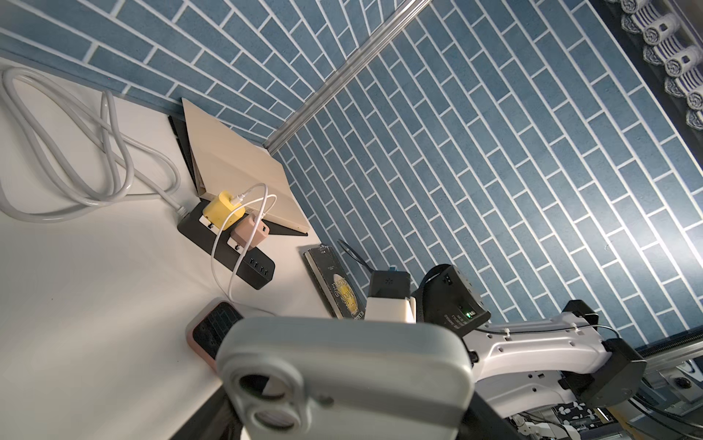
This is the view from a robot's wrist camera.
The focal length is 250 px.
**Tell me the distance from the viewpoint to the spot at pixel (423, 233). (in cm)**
72.8

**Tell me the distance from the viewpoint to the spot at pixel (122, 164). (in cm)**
33.8

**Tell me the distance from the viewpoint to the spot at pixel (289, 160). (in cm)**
81.9

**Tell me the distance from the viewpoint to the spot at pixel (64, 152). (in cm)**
29.1

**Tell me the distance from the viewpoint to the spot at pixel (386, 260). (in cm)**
76.7

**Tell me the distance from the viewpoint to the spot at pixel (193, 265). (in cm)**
35.2

